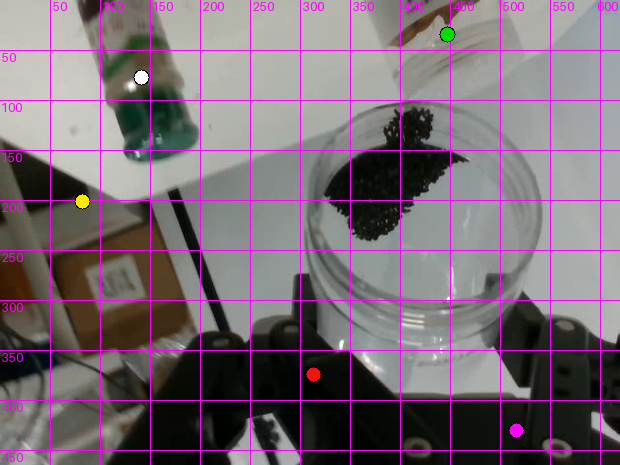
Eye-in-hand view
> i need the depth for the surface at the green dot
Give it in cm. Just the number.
27.5
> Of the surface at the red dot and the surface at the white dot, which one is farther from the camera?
surface at the white dot
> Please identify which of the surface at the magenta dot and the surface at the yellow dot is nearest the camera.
surface at the magenta dot
